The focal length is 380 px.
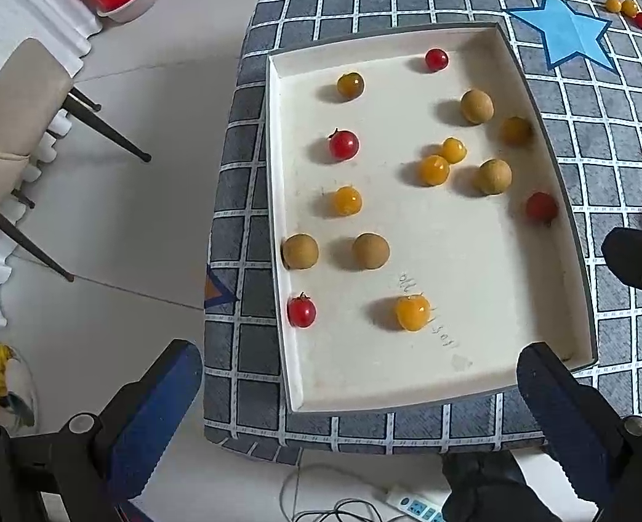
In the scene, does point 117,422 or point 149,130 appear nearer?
point 117,422

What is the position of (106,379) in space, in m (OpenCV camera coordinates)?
(-0.615, 0.345, 0.925)

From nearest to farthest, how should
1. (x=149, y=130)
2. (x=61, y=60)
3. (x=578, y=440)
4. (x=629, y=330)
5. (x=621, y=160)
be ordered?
(x=578, y=440) → (x=629, y=330) → (x=621, y=160) → (x=149, y=130) → (x=61, y=60)

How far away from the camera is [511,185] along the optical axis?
0.260 m

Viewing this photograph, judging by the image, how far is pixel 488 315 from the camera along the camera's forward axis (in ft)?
0.809

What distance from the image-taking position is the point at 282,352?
243 mm

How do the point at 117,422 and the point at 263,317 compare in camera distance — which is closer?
the point at 117,422

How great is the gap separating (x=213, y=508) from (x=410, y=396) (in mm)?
853

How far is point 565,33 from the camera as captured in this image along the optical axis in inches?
10.83

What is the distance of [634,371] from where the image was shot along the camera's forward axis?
0.212 metres

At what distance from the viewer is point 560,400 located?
7.7 centimetres

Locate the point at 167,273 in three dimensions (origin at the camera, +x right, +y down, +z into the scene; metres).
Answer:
(-0.403, 0.037, 0.936)

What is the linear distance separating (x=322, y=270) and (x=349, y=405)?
9.9cm

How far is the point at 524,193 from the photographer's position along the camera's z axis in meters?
0.256

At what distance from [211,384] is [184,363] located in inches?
7.77

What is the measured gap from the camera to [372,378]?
0.841ft

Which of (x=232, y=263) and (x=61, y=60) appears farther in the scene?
(x=61, y=60)

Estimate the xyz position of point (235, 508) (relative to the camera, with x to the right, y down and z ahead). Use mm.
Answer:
(-227, 618, 790)

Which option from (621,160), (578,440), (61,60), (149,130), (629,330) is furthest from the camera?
(61,60)

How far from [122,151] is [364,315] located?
110.5 centimetres

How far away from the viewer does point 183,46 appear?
3.618 feet

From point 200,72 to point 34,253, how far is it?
0.751 m

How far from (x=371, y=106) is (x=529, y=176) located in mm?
142
